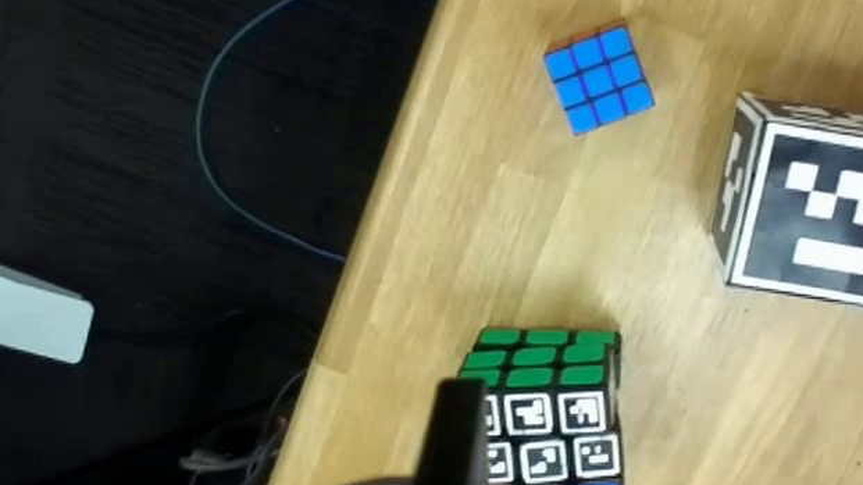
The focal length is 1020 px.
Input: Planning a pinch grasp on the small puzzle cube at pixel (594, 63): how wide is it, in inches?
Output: From the image, the width of the small puzzle cube at pixel (594, 63) is estimated at 1.2 inches.
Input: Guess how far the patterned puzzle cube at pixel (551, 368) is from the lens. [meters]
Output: The z-distance from the camera to the patterned puzzle cube at pixel (551, 368) is 0.358 meters.
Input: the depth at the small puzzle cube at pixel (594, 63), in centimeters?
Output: From the viewpoint of this photo, the small puzzle cube at pixel (594, 63) is 33.6 centimeters away.
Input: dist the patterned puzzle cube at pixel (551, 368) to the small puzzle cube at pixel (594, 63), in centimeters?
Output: Straight-line distance, the patterned puzzle cube at pixel (551, 368) to the small puzzle cube at pixel (594, 63): 10.6 centimeters.
